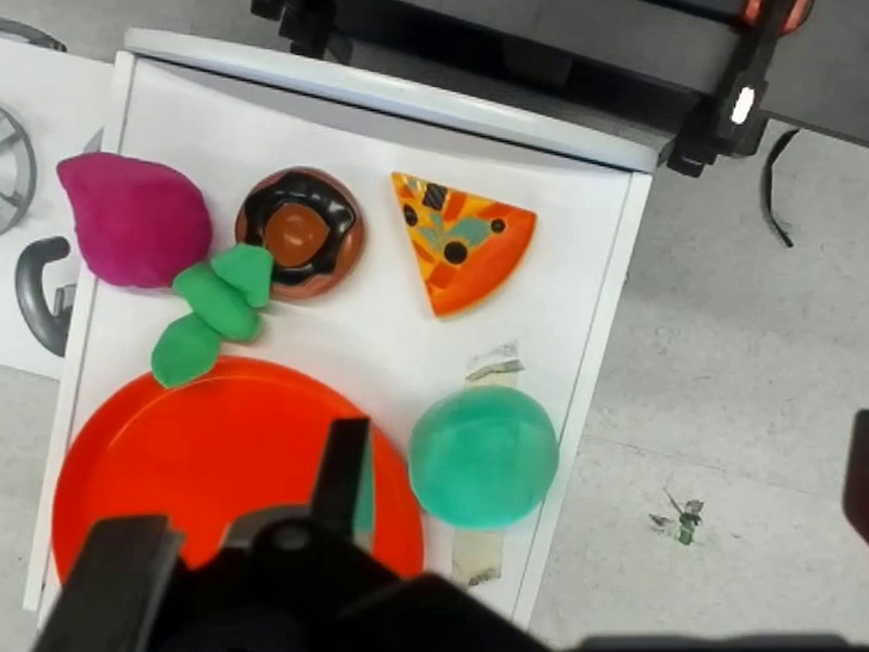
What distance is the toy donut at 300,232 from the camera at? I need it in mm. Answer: 394mm.
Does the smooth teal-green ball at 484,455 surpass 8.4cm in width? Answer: No.
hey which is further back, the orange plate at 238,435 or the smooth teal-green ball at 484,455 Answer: The orange plate.
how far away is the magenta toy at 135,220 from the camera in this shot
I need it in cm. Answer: 38.1cm.
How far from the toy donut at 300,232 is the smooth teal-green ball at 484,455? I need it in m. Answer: 0.130m.
